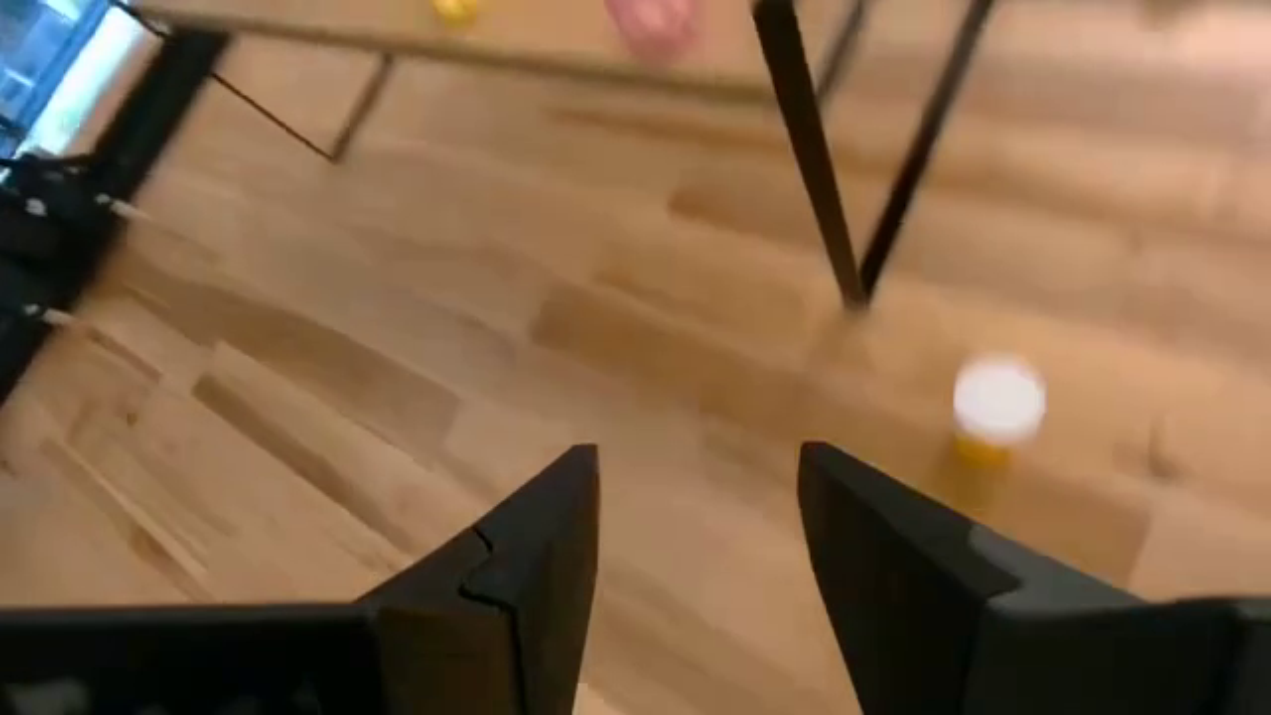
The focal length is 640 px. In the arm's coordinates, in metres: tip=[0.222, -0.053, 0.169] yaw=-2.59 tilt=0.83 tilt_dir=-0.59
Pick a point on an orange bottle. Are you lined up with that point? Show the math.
Orange bottle: at (993, 406)
Where the gripper would land if it went straight down: (856, 550)
Gap right in the image ≈ 0.055 m
Gap up in the image ≈ 0.038 m
Image right, in the arm's axes = (cos(yaw), sin(yaw)) = (cos(-2.59), sin(-2.59)) = (-0.852, -0.524)
Image up, in the arm's axes = (-sin(yaw), cos(yaw)) = (0.524, -0.852)
Move = gap right × image right + gap up × image up = 0.055 × (-0.852, -0.524) + 0.038 × (0.524, -0.852) = (-0.027, -0.061) m
Goal = tip + move = (0.222, -0.053) + (-0.027, -0.061) = (0.195, -0.114) m
Distance to move = √((-0.027)² + (-0.061)²) = 0.067 m
Lined up (within 0.02 m)? 0.067 ≥ 0.02, so no
